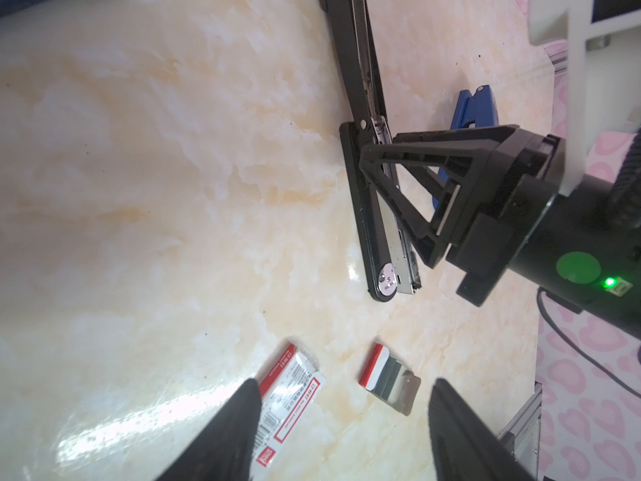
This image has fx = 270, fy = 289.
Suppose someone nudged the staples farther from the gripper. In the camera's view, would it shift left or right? right
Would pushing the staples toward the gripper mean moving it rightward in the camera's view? no
